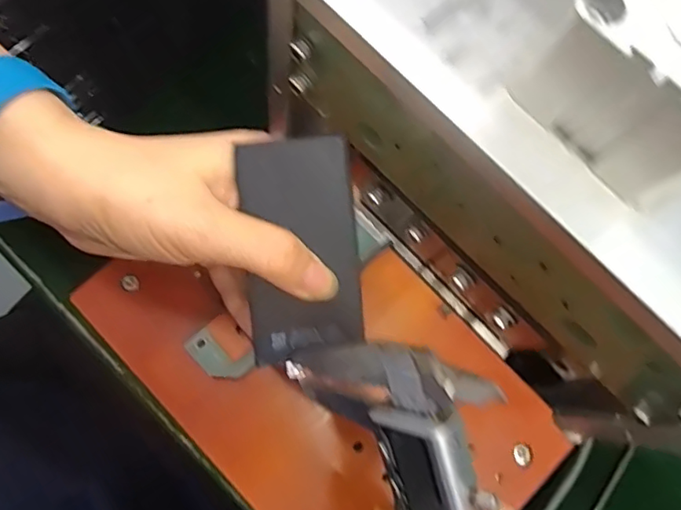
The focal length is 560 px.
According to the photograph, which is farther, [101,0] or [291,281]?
[101,0]

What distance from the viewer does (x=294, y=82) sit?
0.235 metres

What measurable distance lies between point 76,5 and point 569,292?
10.73 inches

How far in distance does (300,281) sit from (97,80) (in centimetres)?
20.2

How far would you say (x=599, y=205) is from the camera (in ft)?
0.576

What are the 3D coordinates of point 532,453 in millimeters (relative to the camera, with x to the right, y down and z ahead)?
(95, 99, 288)

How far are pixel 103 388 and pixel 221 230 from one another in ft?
1.392

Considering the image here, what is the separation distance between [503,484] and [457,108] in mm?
198

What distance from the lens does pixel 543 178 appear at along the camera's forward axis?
0.178 m

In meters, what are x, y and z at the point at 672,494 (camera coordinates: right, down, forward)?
(0.227, 0.165, 0.404)

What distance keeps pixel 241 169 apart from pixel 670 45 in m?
0.136

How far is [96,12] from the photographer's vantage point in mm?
295

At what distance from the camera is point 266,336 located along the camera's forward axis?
8.55 inches

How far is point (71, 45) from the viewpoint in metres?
0.296

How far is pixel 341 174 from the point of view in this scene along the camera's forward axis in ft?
0.696

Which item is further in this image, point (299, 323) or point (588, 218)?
point (299, 323)

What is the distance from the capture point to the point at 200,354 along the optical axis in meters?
0.273

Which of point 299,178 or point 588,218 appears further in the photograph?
point 299,178

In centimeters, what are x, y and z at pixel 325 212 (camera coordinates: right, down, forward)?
(-0.6, -1.6, 21.4)

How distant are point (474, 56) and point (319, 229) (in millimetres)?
81

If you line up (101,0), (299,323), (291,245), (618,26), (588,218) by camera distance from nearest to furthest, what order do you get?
1. (618,26)
2. (588,218)
3. (291,245)
4. (299,323)
5. (101,0)

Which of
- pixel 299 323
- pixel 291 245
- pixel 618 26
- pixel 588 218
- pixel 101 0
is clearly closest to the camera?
pixel 618 26

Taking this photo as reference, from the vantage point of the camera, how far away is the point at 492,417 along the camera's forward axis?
29.2 cm
